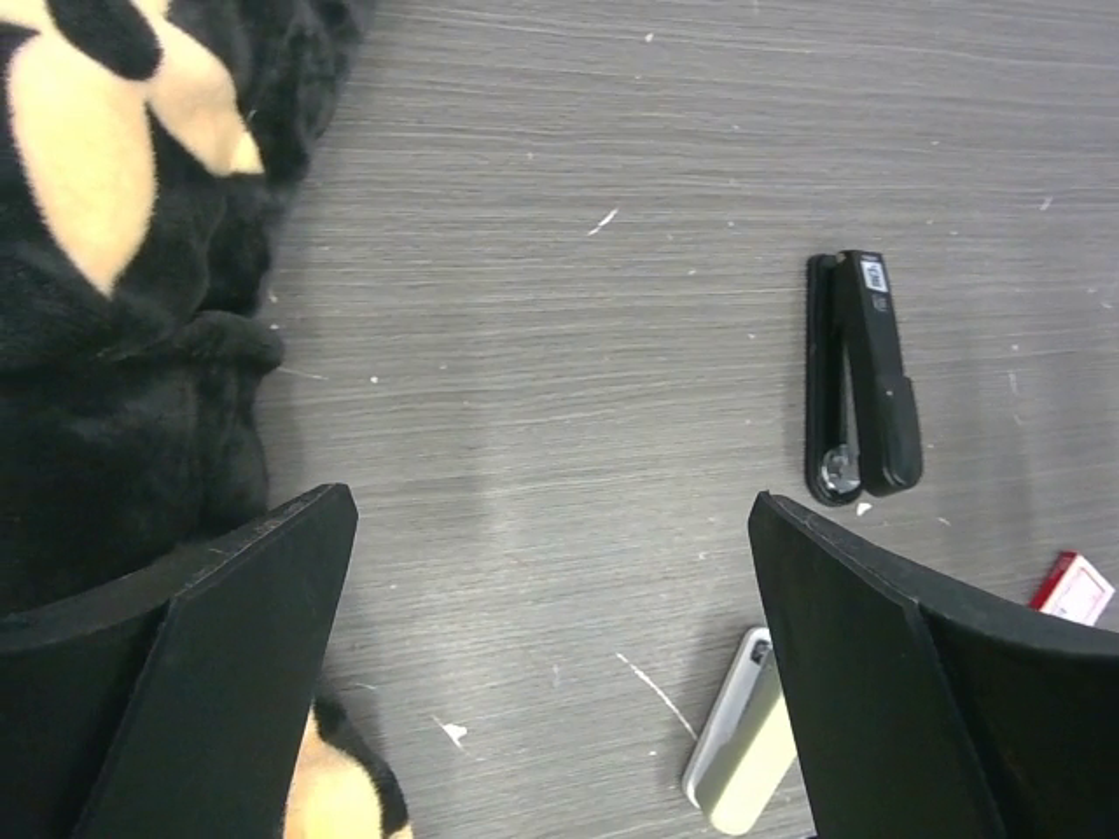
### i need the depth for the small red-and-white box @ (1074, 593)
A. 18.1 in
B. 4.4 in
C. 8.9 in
A

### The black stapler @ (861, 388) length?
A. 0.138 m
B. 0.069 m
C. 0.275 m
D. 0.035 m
A

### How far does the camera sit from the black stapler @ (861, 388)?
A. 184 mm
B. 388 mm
B

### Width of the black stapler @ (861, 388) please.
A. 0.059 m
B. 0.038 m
A

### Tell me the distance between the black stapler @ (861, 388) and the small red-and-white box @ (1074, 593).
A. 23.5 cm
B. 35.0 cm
A

